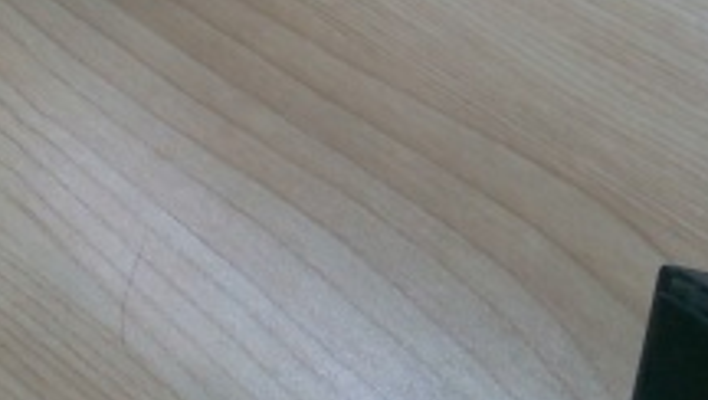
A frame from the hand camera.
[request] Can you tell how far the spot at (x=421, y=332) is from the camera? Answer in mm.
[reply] Approximately 133 millimeters
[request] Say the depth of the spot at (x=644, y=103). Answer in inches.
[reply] Approximately 6.6 inches
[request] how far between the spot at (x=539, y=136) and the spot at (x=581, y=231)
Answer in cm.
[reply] Approximately 2.4 centimeters
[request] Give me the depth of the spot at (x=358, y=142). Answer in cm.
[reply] Approximately 15.6 centimeters
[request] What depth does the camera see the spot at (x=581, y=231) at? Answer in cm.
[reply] Approximately 14.8 centimeters
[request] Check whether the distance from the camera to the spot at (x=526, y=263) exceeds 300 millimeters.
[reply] No
